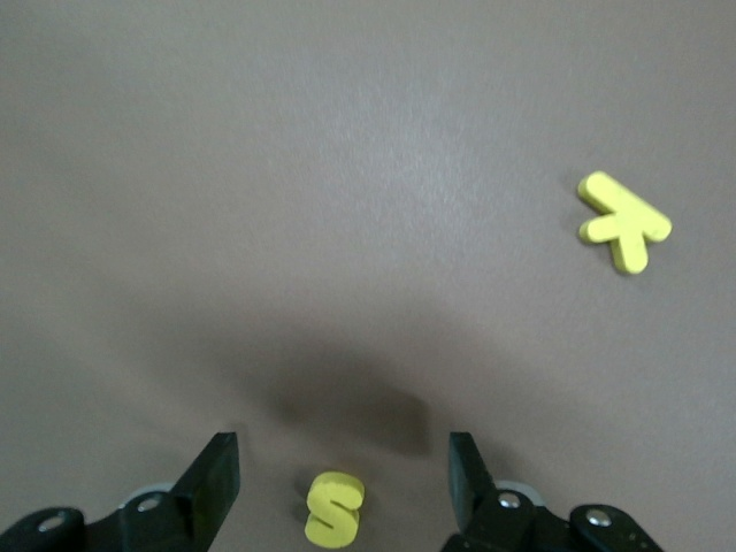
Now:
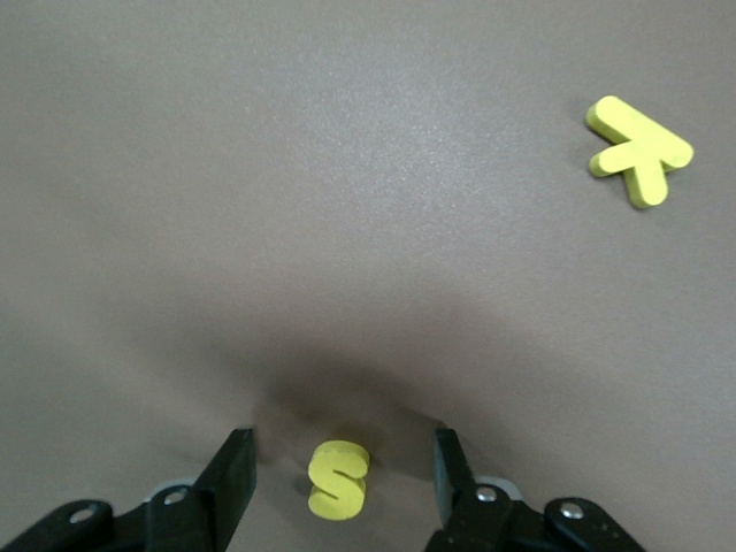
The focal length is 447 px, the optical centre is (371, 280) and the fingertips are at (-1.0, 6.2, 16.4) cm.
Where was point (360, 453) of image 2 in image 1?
[356, 486]
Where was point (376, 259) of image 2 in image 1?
[376, 283]
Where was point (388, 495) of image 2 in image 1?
[379, 526]
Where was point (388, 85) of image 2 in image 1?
[400, 148]
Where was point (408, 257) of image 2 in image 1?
[408, 288]
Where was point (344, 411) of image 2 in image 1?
[343, 439]
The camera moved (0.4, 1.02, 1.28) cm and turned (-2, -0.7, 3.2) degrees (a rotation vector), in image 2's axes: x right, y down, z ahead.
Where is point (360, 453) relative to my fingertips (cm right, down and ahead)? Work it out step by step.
Match in image 1: (356, 486)
Lens distortion: small
Corrected for the turn = (356, 486) rotated by (2, 0.7, -3.2) degrees = (373, 468)
Shift in y = 468 - 453 = 15 px
Pixels from centre = 468 - 280 = 188 px
Depth = (focal length · move down - pixels from centre · move ahead) / shift = (447 · 1.02 - 188 · 1.28) / 15 = (455.94 - 240.64) / 15 = 215.3 / 15 = 14.4 cm
Right of the camera = (x - centre x) · depth / focal length = (360 - 371) · 14.4 / 447 = -0.4 cm
Down from the camera = (y - centre y) · depth / focal length = (453 - 280) · 14.4 / 447 = 5.6 cm
Offset = (right, down, depth) - fingertips = (-0.4, 5.6, 14.4) - (-1.0, 6.2, 16.4) = (0.6, -0.6, -2.0) cm
Is that point where the fingertips would close? yes
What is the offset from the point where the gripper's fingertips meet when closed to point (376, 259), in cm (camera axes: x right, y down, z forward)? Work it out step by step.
Match in image 1: (376, 283)
Lens distortion: small
Corrected for the turn = (376, 283) rotated by (2, 0.7, -3.2) degrees = (381, 267)
Shift in y = 267 - 259 = 8 px, too small to triangulate
Depth ≈ 14.8 cm
Right of the camera = (x - centre x) · depth / focal length = (376 - 371) · 14.8 / 447 = 0.2 cm
Down from the camera = (y - centre y) · depth / focal length = (259 - 280) · 14.8 / 447 = -0.7 cm
Offset = (right, down, depth) - fingertips = (0.2, -0.7, 14.8) - (-1.0, 6.2, 16.4) = (1.2, -6.9, -1.6) cm
Is that point where the fingertips would close? no
